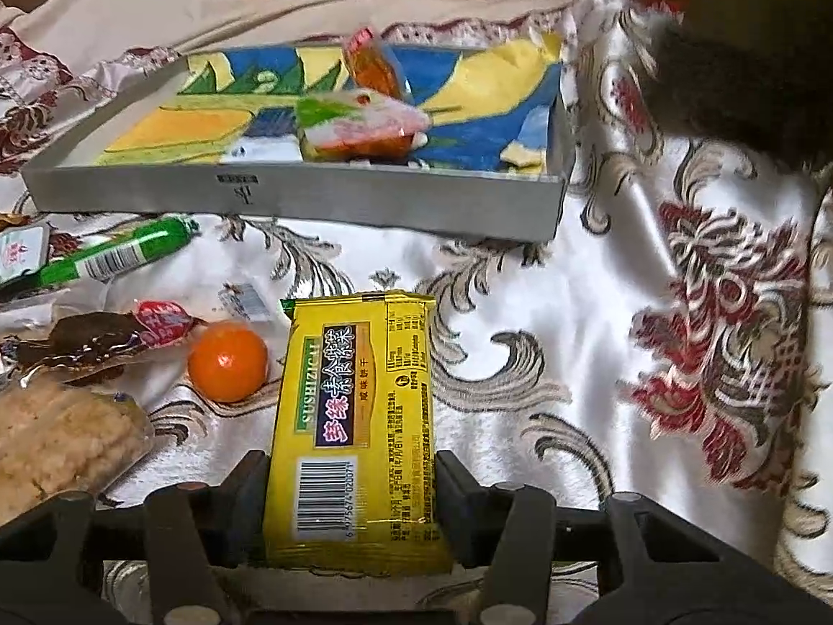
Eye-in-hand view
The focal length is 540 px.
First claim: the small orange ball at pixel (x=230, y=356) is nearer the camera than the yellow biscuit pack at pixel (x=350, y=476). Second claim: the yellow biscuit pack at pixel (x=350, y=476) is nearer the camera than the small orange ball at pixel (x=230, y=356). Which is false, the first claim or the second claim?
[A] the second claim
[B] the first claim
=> B
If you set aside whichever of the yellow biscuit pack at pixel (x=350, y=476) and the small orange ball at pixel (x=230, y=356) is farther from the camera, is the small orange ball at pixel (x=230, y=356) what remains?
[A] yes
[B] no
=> B
